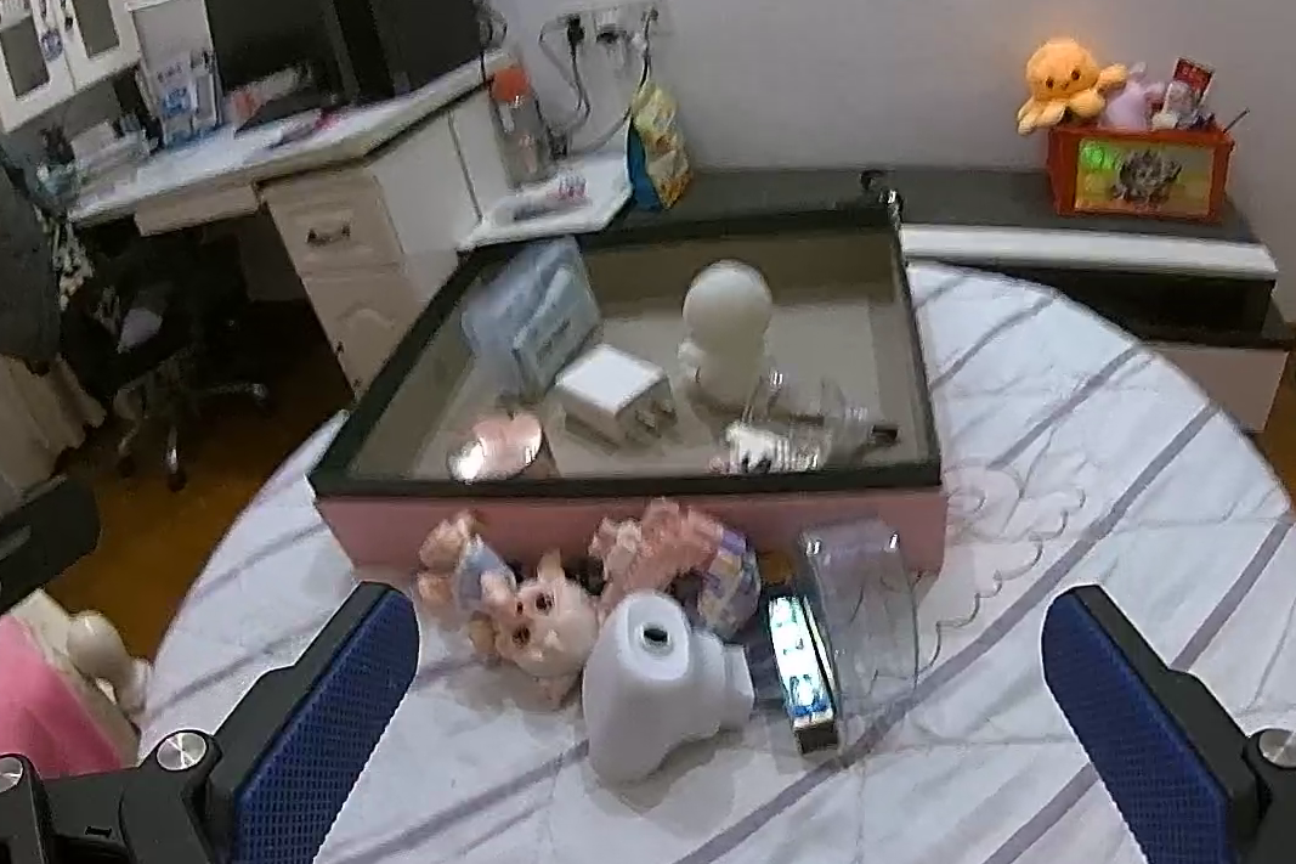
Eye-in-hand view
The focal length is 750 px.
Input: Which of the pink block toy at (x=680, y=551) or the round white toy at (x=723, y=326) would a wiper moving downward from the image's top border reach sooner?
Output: the round white toy
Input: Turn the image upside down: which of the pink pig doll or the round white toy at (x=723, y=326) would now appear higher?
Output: the pink pig doll
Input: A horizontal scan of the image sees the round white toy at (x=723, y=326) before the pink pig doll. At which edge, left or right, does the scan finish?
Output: left
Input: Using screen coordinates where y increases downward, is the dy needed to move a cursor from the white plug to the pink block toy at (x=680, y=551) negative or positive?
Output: positive
